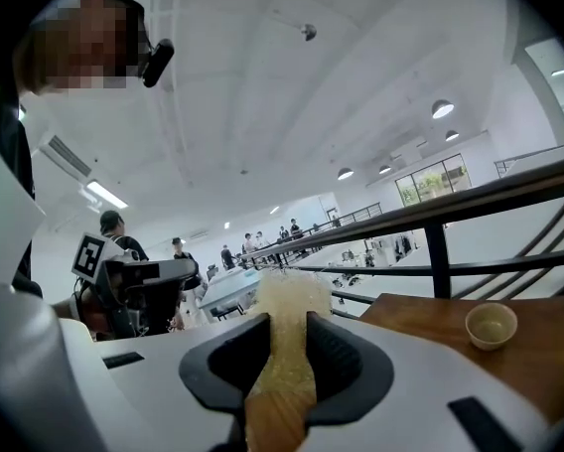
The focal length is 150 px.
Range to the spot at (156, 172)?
Around 2.820 m.
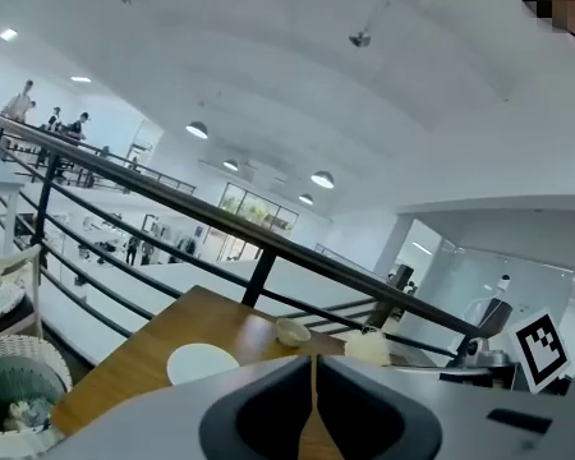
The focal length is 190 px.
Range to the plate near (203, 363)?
Around 0.347 m.
